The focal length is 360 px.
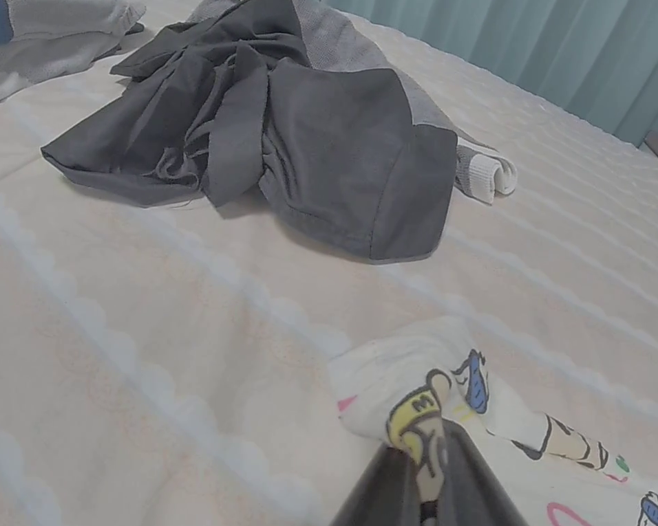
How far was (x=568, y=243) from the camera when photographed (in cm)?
31.8

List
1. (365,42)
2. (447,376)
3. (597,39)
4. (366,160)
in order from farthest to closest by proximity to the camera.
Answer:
(597,39), (365,42), (366,160), (447,376)

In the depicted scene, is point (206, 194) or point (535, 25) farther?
point (535, 25)

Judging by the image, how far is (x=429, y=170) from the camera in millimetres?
269

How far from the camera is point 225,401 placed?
171 millimetres

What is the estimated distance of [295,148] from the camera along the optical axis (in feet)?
0.731

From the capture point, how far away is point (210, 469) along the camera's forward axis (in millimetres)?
148

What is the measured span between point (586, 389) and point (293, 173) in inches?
9.68

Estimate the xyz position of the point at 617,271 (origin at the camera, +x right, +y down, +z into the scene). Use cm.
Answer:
(30.2, 1.3, 29.9)

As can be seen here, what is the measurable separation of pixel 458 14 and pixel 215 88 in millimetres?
1118

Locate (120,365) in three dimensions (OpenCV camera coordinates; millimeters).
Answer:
(-107, 51, 174)

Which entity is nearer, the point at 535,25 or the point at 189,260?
the point at 189,260

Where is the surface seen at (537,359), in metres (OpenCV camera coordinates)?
(0.138, 0.069, 0.211)

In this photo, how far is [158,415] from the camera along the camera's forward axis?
0.527ft

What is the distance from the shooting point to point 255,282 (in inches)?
8.87

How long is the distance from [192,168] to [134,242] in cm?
7.2

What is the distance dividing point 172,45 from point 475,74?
0.757m

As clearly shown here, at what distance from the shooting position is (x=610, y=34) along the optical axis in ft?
2.591

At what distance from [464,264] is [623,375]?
0.156 m

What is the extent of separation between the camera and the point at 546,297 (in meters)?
0.255

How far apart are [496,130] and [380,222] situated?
1.328ft

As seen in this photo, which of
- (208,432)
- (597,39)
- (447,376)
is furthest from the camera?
(597,39)

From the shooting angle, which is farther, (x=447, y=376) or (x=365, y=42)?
(x=365, y=42)
